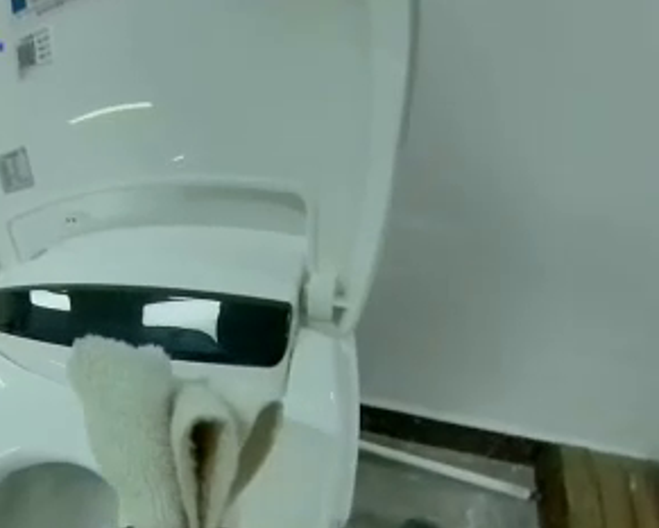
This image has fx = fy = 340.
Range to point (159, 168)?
0.24 m.
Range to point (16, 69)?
0.21 m.
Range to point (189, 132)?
0.23 m.
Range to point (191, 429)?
0.08 m.
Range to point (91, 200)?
0.26 m.
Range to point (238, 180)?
0.25 m.
